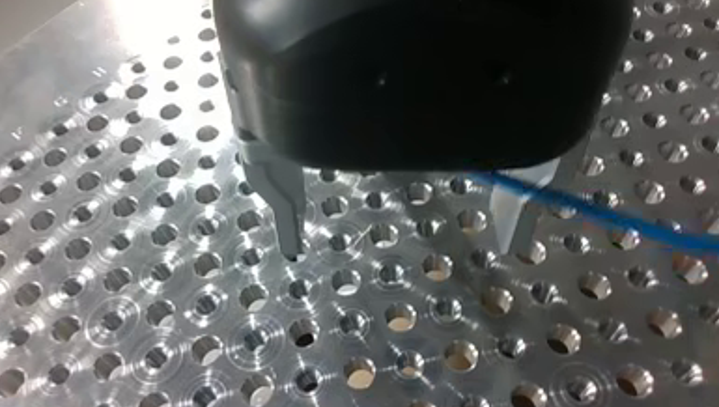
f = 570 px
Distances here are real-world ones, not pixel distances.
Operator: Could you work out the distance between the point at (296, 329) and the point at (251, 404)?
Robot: 2.4 cm.
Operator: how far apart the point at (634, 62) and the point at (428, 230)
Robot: 10.7 cm.
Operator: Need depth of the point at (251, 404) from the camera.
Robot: 15.4 cm.
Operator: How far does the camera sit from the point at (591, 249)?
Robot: 17.3 cm.
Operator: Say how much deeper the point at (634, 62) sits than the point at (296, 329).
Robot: 4.9 cm.
